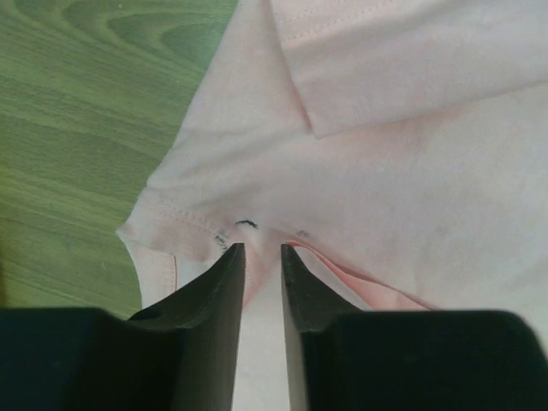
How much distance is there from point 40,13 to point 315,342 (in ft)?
0.670

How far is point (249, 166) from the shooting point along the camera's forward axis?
165 millimetres

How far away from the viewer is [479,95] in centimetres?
13.8

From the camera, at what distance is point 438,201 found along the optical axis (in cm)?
16.2

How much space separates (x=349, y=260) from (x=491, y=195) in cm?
7.5

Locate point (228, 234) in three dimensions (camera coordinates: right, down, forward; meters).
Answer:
(-0.025, 0.013, 0.178)

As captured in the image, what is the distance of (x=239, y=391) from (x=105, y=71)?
210 mm

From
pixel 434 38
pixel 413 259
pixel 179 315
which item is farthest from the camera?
pixel 413 259

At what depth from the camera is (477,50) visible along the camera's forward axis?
12.8 cm

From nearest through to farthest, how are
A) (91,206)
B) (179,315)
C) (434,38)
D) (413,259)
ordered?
1. (179,315)
2. (434,38)
3. (413,259)
4. (91,206)

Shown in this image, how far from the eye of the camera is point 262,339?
20.7 cm

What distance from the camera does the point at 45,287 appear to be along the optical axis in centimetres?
22.4

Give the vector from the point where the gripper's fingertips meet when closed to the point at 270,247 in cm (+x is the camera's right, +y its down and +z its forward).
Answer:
(0.3, 0.2, 3.2)

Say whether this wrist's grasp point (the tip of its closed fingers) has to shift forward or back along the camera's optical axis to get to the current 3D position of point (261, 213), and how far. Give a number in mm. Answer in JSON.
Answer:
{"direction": "forward", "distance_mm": 25}

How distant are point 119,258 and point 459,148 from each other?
0.197 m

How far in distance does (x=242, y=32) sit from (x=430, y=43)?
0.080 meters

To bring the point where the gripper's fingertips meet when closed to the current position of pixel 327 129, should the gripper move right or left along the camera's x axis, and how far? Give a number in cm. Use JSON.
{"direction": "right", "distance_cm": 2.9}

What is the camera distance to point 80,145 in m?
0.183

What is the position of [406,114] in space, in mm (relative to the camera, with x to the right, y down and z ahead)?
(55, -40, 140)

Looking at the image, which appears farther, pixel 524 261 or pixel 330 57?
pixel 524 261

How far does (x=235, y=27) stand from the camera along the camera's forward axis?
15.1cm

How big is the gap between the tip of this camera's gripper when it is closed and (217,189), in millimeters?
42

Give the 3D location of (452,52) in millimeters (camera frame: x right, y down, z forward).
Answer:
(68, -61, 128)

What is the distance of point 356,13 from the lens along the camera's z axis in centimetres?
13.0

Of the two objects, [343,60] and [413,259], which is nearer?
[343,60]

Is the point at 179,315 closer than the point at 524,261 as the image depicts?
Yes

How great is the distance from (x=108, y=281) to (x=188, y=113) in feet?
0.404
